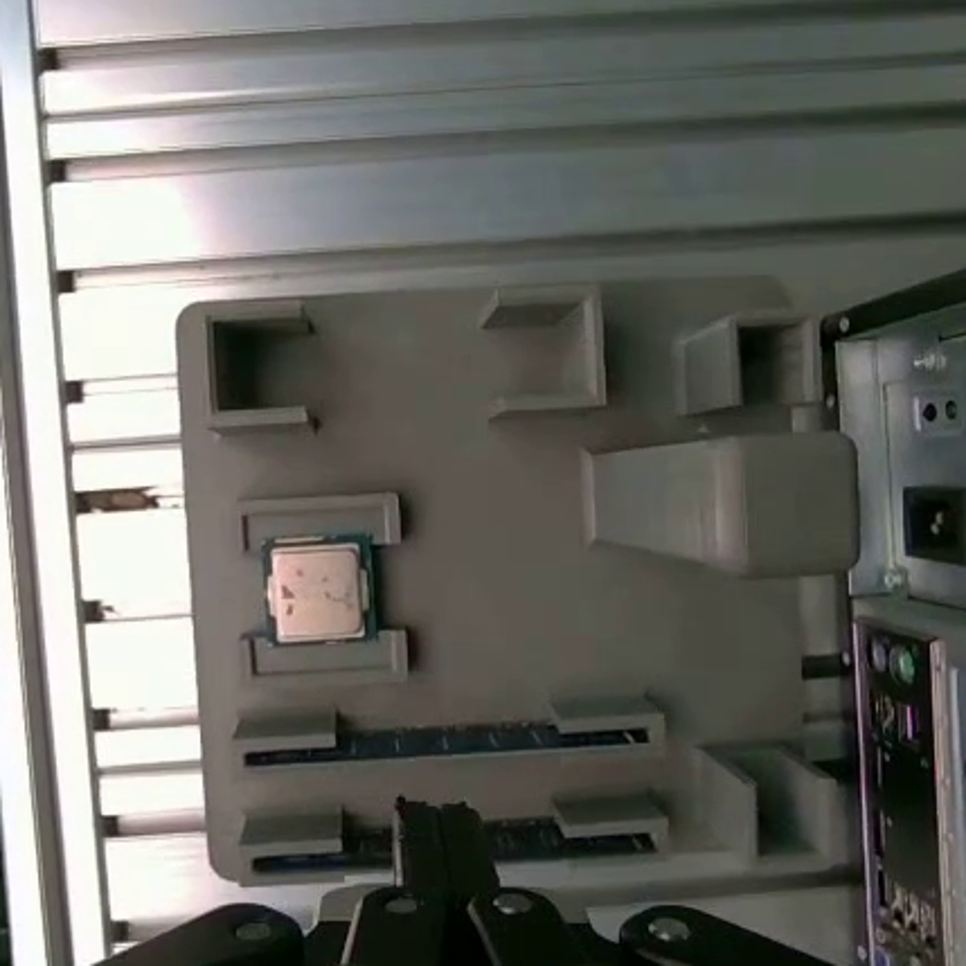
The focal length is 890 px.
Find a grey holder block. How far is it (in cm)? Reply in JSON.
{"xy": [757, 503], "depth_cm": 17.9}
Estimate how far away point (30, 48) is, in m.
0.316
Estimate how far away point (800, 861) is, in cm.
28.7
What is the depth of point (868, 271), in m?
0.324
